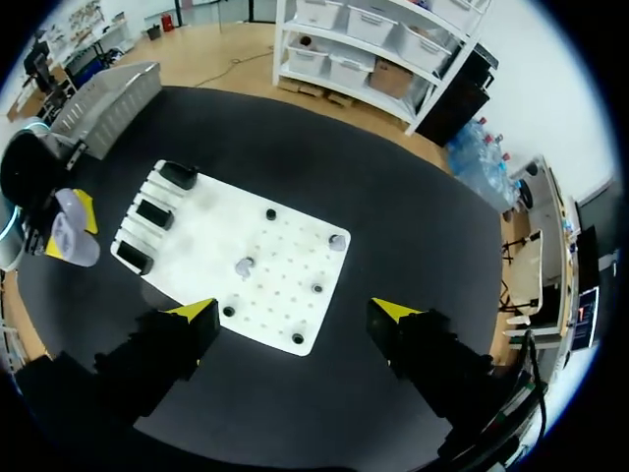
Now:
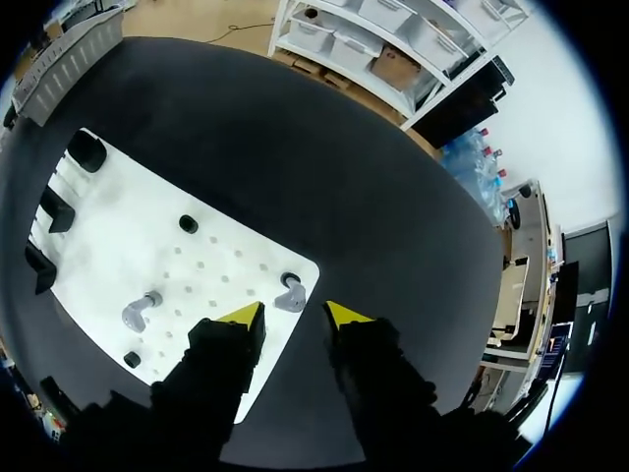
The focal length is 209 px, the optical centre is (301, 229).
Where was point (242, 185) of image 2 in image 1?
[297, 191]
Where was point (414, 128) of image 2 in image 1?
[417, 131]
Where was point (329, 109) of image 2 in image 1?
[341, 138]
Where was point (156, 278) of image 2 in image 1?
[251, 250]
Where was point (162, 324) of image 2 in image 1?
[256, 280]
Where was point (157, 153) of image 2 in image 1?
[236, 177]
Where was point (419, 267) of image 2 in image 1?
[417, 232]
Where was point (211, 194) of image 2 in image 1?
[280, 198]
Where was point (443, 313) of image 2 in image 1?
[446, 266]
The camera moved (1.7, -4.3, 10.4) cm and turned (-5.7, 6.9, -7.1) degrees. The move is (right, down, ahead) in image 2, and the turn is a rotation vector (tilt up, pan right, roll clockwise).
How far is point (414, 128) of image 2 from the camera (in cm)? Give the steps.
Match in image 1: (417, 131)
Lens distortion: too large to triangulate
Depth ≈ 132.8 cm
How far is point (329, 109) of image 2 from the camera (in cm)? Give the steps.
Match in image 1: (341, 138)
Lens distortion: too large to triangulate
Depth ≈ 19.1 cm
